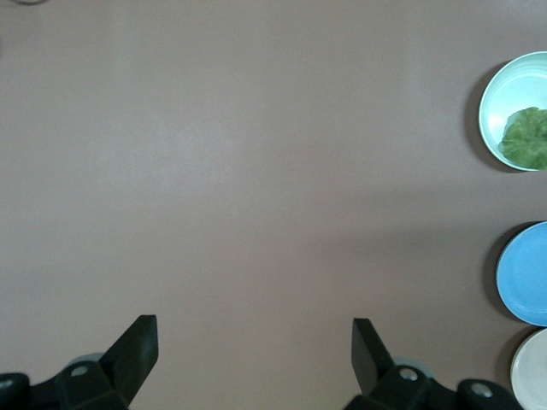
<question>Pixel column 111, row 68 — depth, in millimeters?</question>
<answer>about 594 millimeters</answer>
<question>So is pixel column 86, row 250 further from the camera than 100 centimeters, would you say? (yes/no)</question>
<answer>no</answer>
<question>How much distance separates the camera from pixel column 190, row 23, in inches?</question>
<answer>about 22.9 inches</answer>
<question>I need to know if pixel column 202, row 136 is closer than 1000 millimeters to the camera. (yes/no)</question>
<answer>yes</answer>
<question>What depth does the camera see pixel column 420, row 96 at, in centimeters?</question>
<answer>about 58.4 centimeters</answer>
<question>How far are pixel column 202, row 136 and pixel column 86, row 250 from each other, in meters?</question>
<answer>about 0.314 meters</answer>
